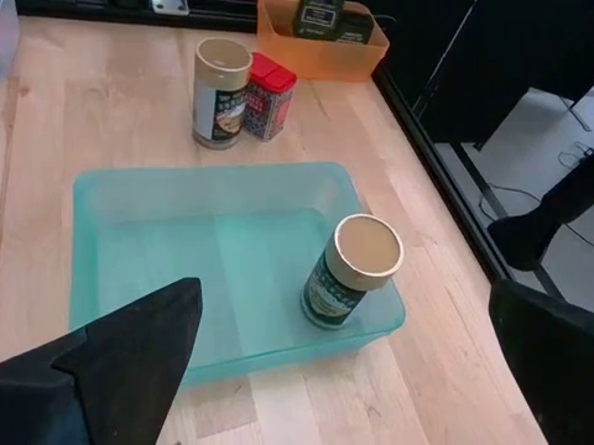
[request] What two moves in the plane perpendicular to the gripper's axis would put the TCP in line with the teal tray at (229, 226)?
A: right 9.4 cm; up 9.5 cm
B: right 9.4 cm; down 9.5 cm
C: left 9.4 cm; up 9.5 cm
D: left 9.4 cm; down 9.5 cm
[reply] D
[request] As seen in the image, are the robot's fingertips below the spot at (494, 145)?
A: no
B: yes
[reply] B
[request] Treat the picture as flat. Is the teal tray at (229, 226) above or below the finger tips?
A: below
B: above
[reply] B
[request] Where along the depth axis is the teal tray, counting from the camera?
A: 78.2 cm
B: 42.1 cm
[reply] B
